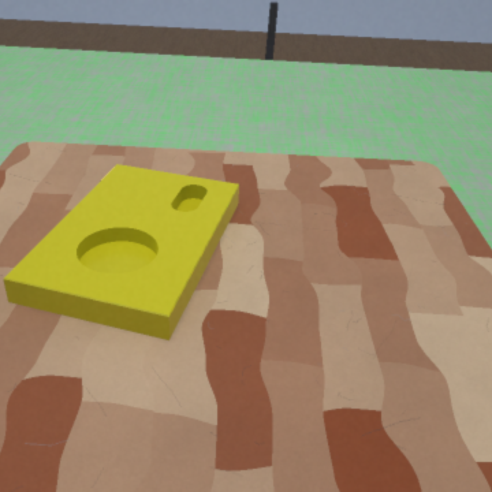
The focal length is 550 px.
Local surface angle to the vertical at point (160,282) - 90°
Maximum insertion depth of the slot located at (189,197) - 0.9 cm
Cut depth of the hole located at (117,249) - 0.8 cm
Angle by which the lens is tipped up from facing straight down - 56°
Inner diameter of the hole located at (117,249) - 3.7 cm
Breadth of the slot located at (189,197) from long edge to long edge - 1.4 cm
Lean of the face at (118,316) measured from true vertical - 0°
